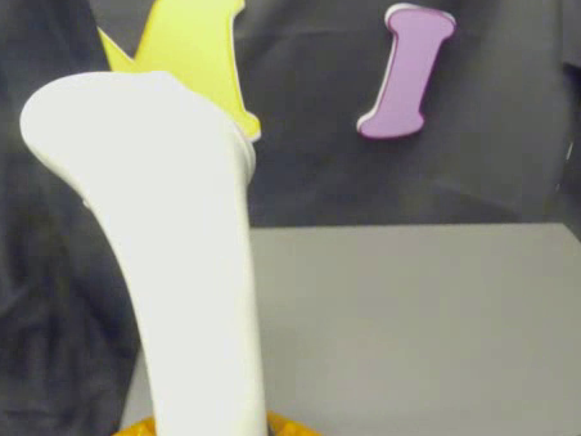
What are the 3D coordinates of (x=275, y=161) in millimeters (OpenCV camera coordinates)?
(-24, -113, 726)

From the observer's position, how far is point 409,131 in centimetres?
76.8

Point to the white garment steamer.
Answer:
(175, 297)

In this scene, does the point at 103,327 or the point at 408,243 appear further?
the point at 408,243

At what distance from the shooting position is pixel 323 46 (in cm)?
61.3

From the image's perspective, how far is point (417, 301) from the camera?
40.1 cm

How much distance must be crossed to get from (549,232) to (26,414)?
26.98 inches

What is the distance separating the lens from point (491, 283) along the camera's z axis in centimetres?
42.6

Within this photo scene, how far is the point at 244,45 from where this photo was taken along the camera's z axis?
578mm

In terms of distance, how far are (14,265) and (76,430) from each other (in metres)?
0.217

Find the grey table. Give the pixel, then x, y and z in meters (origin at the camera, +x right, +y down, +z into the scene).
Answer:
(458, 336), at (0.162, 0.121, 0.360)

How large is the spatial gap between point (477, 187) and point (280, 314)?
623 mm

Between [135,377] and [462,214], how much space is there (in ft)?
2.506

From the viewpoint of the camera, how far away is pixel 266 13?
55.3 cm

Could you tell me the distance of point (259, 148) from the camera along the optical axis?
70.0 centimetres

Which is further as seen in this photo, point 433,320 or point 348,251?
point 348,251

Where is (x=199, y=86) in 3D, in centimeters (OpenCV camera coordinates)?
(-12.7, -22.7, 59.1)

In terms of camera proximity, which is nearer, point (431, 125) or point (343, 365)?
point (343, 365)

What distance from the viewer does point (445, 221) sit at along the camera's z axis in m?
0.879
